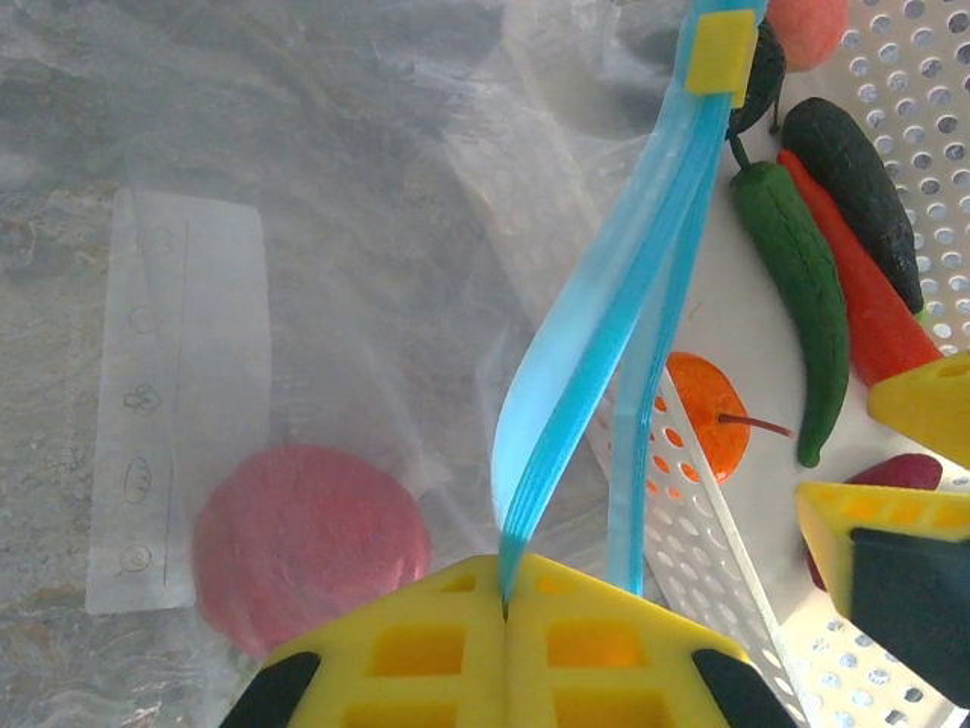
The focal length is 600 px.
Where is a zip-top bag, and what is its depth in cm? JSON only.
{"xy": [273, 182], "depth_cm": 21.3}
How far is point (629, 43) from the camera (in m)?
0.271
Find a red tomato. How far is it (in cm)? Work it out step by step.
Pixel: (311, 543)
Edges: (196, 587), (400, 485)
Size in the image = √((400 − 196)² + (587 − 485)²) = 228 px
True size ≈ 7.9 cm
Distance from the camera = focal length × true size / size in the image = 600 × 7.9 / 228 = 20.8 cm
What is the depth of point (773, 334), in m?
0.318
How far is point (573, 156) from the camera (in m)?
0.263
